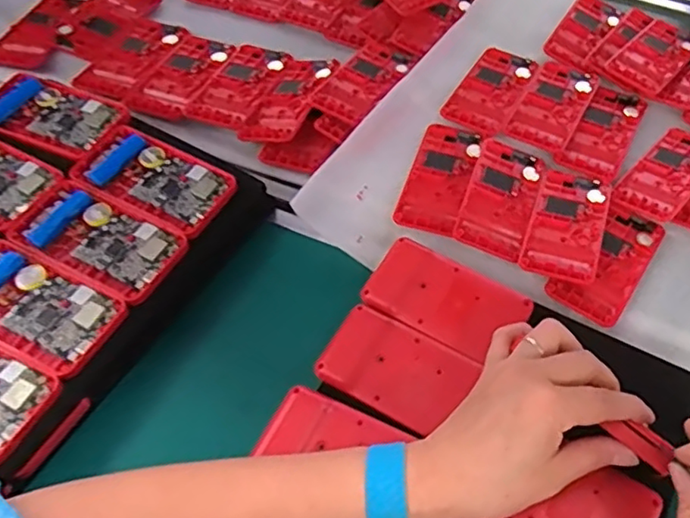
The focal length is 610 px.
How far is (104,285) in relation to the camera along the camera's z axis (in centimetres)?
48.2

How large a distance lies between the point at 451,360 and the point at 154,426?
210mm

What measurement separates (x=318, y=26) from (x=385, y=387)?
1.345 feet

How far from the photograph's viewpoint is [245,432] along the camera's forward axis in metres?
0.463

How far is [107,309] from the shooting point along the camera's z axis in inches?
18.45

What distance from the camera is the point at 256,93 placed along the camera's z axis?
61.0 cm

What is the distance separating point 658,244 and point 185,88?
1.534 feet

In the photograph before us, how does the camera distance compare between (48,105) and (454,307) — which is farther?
(48,105)

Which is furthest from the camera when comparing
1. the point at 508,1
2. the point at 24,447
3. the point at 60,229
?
the point at 508,1

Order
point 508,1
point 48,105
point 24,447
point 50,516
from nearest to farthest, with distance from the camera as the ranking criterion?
point 50,516 < point 24,447 < point 48,105 < point 508,1

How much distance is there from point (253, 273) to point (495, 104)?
0.900 feet

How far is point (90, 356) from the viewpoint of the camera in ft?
1.508

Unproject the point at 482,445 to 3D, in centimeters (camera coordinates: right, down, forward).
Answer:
(7.6, 10.1, 32.9)

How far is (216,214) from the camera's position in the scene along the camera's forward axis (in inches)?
19.98

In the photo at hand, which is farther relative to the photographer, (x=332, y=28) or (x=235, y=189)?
(x=332, y=28)

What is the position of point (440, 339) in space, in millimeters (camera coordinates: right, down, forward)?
(71, 58, 440)

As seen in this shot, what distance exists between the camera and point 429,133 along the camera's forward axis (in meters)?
0.556

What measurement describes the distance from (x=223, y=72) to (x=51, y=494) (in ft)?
1.362

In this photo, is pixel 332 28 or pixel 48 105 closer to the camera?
pixel 48 105

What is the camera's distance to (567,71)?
0.583 meters

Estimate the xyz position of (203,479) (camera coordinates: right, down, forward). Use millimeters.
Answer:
(-69, 113, 344)

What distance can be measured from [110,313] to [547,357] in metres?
0.302

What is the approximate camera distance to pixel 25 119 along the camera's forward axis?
0.564 metres
